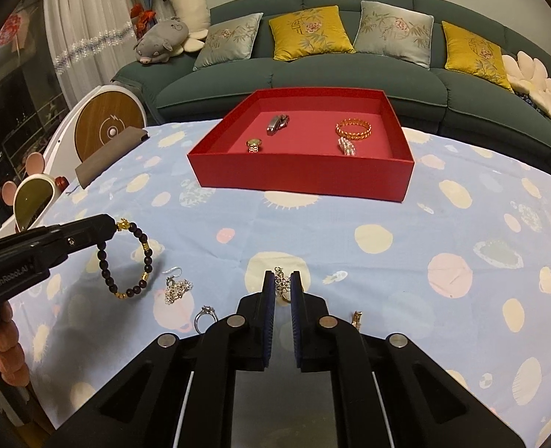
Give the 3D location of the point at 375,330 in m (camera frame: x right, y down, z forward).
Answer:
(0.069, 0.075, 0.136)

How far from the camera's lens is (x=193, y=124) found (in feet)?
1.456

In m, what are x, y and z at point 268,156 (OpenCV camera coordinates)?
(-0.007, -0.065, 0.212)

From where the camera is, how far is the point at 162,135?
0.440 meters

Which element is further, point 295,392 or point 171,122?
point 171,122

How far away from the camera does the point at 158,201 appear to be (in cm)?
27.5

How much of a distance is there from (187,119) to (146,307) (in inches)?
44.81

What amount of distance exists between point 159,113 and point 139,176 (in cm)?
101.1

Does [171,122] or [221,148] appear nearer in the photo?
[221,148]

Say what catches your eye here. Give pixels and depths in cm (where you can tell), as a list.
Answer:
- blue patterned cloth [393, 237]: 18.4 cm
- bracelet [134, 263]
- silver flower earring [282, 284]: 17.3 cm
- silver hook earring [177, 285]: 18.6 cm
- silver ring [205, 316]
- gold earring [356, 317]: 14.3 cm

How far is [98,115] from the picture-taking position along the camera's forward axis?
0.763 meters

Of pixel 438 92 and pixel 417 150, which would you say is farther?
pixel 438 92

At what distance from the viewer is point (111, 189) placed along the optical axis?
32.8 centimetres

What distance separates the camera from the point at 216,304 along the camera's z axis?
0.170 m

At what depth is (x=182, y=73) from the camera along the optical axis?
1105 millimetres

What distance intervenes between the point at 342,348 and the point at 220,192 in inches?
9.14

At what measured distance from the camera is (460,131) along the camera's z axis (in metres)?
0.623

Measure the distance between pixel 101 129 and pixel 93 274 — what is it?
102.2cm
